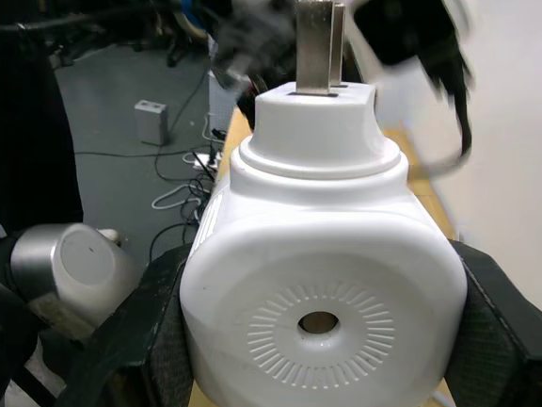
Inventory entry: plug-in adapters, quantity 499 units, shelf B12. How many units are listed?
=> 499 units
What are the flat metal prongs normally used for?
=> They plug into a wall outlet to supply electrical power.
Roughly how far is the mosquito repellent heater at column 321, row 295 from the point at column 420, row 40 in the actual scene in cm? Return JSON.
=> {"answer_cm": 14.3}
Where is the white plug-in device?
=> It is between the two dark gripper fingers.
how far is it the point at column 316, row 239 to the point at column 169, row 320
In cm, please. Return JSON.
=> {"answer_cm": 3.0}
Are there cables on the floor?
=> Yes, several cables.
